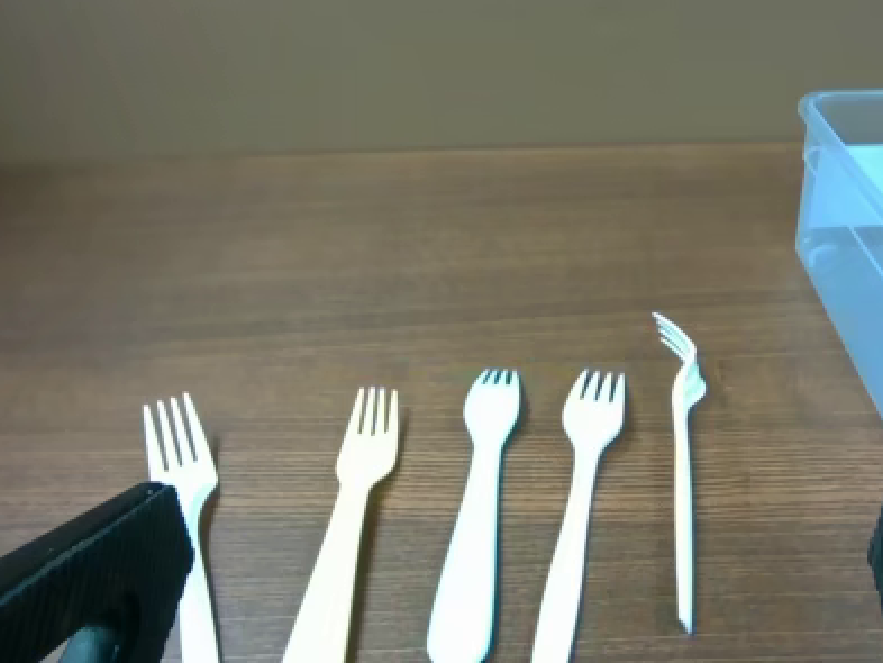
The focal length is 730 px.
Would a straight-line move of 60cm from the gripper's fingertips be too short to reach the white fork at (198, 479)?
Nope
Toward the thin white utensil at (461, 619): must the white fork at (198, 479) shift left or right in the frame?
right
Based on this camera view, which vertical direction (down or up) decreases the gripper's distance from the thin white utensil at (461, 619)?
down
